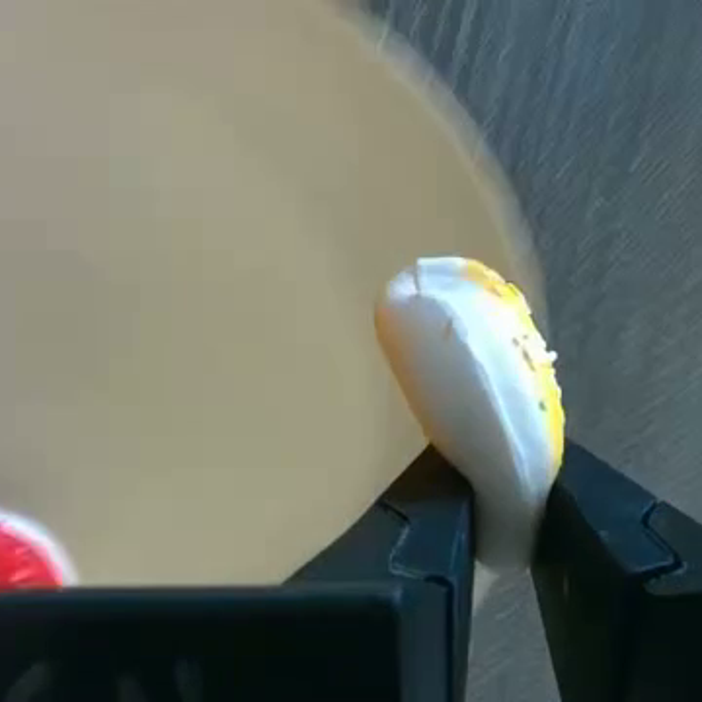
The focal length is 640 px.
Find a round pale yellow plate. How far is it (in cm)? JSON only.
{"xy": [147, 178], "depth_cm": 14.5}
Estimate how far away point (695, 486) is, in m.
0.235
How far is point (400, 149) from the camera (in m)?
0.158
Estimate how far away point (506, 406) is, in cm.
8.2
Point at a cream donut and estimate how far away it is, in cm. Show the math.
Location: (467, 353)
Edge pixels: (427, 260), (541, 512)
Size in the image = √((541 - 427)² + (512 - 260)²) = 277 px
Real size ≈ 3.7 cm
Depth = focal length · real size / size in the image = 640 · 3.7 / 277 = 8.5 cm
